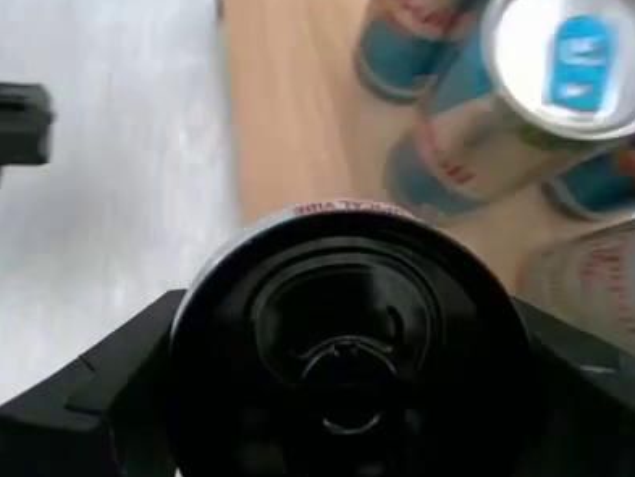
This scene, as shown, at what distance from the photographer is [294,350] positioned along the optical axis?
0.268ft

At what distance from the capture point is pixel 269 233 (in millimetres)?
81

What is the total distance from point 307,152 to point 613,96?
152 millimetres

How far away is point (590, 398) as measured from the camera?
6.2 centimetres

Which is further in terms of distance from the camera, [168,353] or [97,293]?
[97,293]

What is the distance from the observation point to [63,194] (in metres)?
0.30

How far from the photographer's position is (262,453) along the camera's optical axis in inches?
3.07

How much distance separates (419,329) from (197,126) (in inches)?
10.40

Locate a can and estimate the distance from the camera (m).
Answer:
(348, 363), 0.082 m

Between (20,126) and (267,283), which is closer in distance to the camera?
(267,283)

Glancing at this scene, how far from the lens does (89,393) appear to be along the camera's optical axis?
0.06 metres

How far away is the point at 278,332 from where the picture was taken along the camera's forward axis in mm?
81

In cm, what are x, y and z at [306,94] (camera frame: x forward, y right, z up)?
(27.3, -0.6, 7.5)

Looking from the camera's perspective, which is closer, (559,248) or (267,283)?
(267,283)

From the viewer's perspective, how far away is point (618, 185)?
0.23m

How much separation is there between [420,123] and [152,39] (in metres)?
0.20

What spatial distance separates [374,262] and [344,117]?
0.20 m

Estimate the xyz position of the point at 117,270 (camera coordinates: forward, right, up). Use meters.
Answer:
(0.298, -0.117, -0.019)
